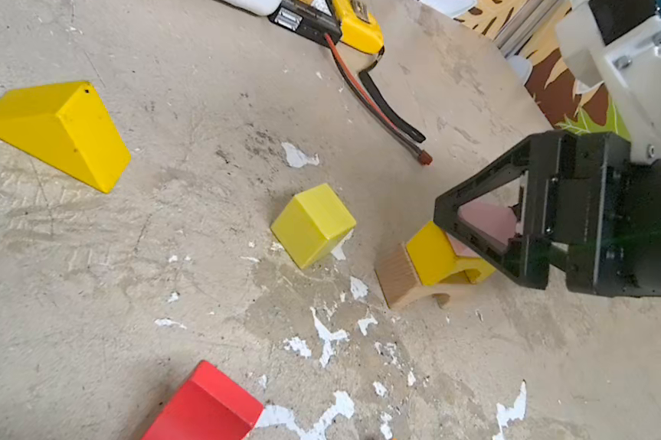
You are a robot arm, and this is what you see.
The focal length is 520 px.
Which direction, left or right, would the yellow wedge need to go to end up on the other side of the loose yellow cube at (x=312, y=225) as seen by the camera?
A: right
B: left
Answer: A: right
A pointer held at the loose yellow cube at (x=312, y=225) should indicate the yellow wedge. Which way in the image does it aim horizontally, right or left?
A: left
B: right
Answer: A: left
